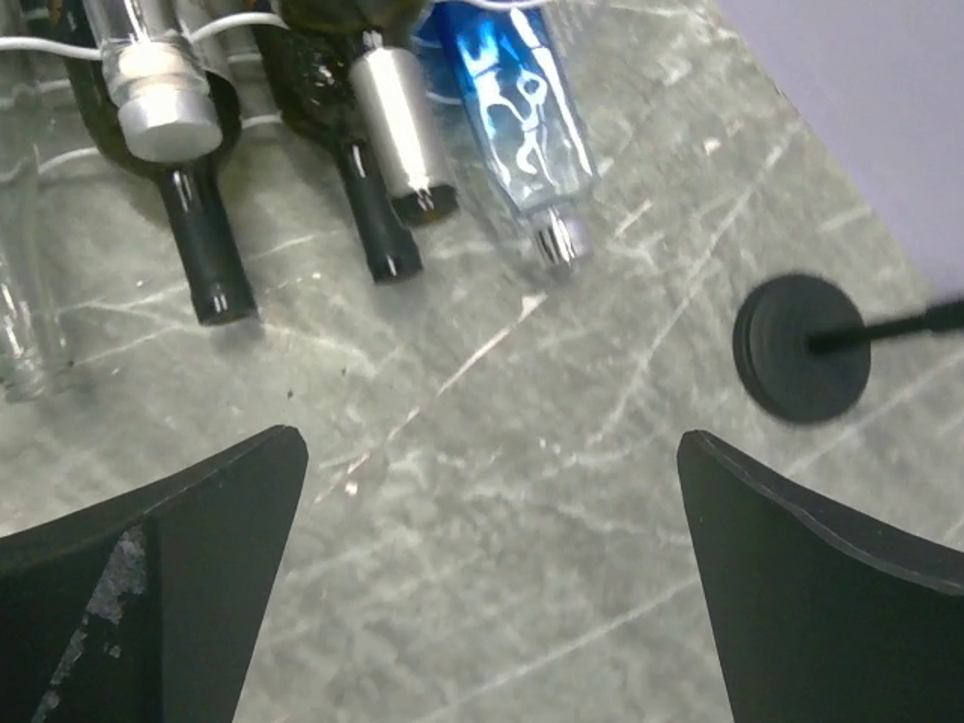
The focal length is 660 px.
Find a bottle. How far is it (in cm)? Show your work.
Location: (497, 44)
Opposite edges: (477, 143), (574, 109)
Span in the image = sqrt((574 - 477)^2 + (143 - 109)^2) = 103 px
Actual span: about 5.9 cm
Distance = focal length * actual span / span in the image = 660 * 5.9 / 103 = 37.8 cm
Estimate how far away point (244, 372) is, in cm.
37.3
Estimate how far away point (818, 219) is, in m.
0.52
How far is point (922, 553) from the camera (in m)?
0.08
